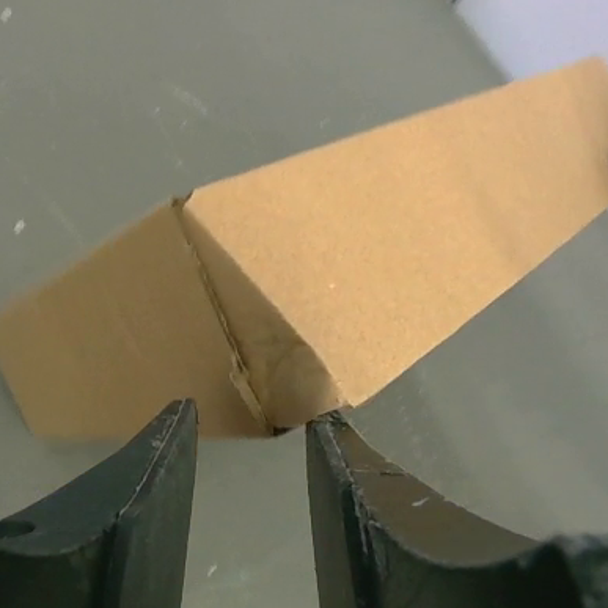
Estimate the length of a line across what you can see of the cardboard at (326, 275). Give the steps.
Physical size ~ 6.2 cm
Endpoints: (287, 159), (368, 396)
Size in pixels = sqrt((368 - 287)**2 + (396 - 159)**2) = 250 px
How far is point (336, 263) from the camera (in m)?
0.149
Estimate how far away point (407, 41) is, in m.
0.642
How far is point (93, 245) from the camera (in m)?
0.356
